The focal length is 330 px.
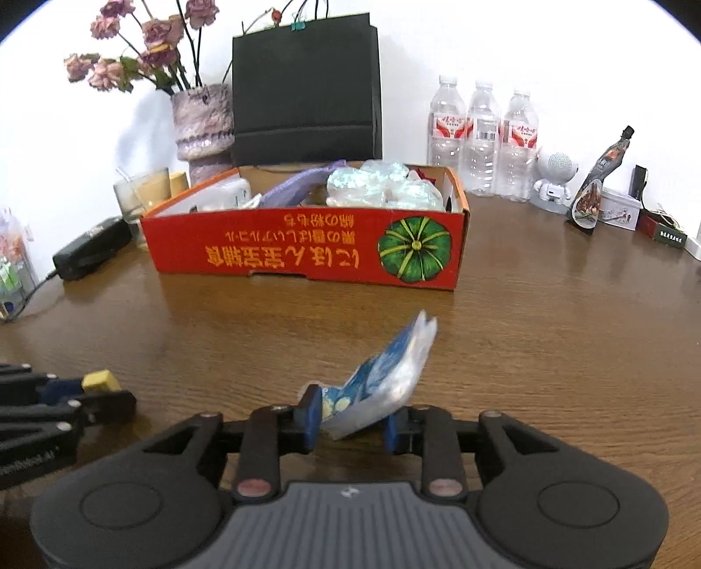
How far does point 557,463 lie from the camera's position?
0.06 metres

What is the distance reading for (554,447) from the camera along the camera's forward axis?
0.07 meters

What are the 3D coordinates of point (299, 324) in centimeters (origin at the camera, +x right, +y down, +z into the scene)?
(-3.9, 0.7, 24.1)

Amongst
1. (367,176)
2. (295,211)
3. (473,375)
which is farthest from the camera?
(367,176)

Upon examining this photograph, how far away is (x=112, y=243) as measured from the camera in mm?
392

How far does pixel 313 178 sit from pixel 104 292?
28.4 cm

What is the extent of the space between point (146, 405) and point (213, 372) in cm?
5.2

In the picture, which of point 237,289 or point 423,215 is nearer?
point 423,215

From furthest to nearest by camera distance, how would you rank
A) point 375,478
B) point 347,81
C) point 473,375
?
point 347,81
point 473,375
point 375,478

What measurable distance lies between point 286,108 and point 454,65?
12.36 inches

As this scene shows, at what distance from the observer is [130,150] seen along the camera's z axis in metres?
0.65

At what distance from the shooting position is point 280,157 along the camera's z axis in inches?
20.03

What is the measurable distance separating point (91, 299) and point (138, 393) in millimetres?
207

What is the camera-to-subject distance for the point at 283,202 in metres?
0.33

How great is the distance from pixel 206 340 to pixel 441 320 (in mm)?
178

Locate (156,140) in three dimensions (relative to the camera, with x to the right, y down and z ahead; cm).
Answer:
(-49.7, -44.1, 62.9)

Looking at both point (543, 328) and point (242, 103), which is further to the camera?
point (242, 103)

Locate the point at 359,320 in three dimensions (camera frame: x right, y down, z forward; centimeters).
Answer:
(0.5, 0.4, 24.3)

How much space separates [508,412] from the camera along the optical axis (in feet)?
0.55

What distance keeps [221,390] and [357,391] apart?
4.27 inches

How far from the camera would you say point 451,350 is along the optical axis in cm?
21.2

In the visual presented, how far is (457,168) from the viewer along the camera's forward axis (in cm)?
53.5
